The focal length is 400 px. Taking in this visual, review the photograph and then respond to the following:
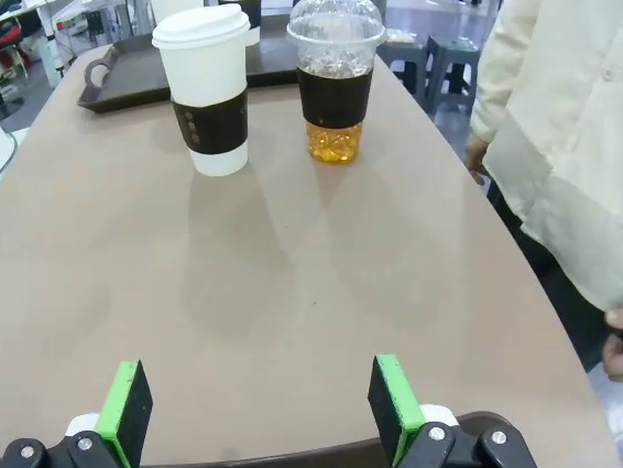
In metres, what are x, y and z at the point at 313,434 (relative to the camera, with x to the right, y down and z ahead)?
(0.002, 0.132, 0.240)

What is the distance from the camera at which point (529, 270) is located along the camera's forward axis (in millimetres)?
333

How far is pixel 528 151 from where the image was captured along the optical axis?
16.73 inches

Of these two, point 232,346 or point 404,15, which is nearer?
point 232,346

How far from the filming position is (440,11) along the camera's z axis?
377.9 centimetres

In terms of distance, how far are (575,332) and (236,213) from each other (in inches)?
17.76

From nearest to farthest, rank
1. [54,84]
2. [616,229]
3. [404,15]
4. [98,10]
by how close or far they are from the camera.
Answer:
[616,229] → [98,10] → [54,84] → [404,15]

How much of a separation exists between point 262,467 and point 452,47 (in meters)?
2.220

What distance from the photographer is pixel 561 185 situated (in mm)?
381

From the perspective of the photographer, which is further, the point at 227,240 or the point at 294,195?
the point at 294,195

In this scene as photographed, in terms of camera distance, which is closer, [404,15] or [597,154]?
[597,154]

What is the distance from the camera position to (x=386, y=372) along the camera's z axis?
110mm

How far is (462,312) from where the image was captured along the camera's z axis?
30.4 centimetres

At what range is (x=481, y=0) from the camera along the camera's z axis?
4086 mm

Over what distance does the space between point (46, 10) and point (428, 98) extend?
89.43 inches

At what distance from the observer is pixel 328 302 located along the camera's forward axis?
0.312m

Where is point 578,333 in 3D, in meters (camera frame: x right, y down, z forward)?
(0.353, 0.128, 0.432)

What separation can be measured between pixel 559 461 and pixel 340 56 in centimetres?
37.0

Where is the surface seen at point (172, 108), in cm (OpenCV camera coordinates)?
(-19.6, -17.9, 52.3)

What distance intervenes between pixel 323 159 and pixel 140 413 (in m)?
0.359

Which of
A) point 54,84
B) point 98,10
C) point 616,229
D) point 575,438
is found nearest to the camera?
point 575,438

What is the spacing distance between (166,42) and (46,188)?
0.839 feet

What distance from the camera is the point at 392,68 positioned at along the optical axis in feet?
6.896
